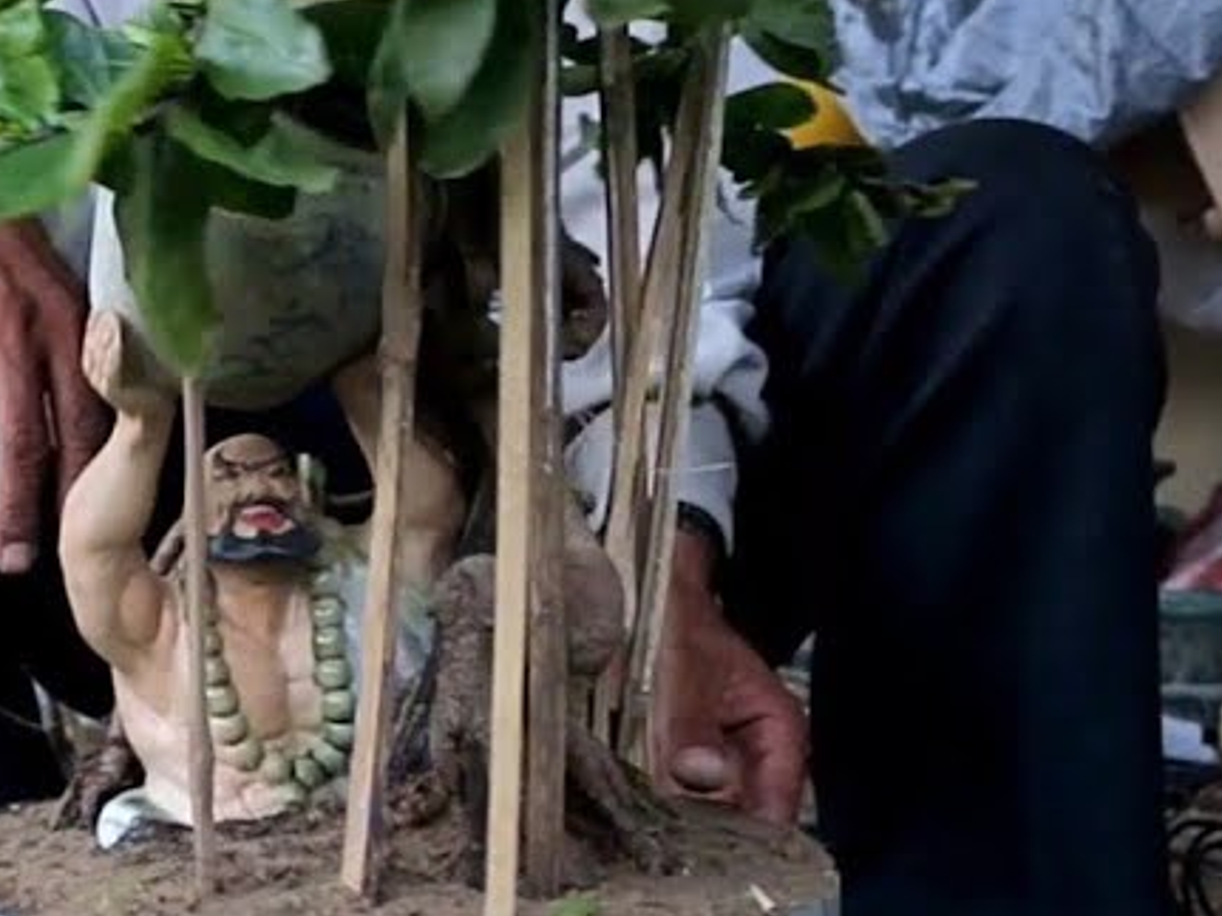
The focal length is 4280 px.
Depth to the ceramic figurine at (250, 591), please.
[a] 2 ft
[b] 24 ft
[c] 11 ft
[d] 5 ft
d
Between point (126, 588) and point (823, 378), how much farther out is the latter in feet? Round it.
1 ft.
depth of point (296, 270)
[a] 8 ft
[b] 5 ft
b
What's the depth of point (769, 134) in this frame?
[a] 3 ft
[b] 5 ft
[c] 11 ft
b
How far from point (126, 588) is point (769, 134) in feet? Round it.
1 ft.
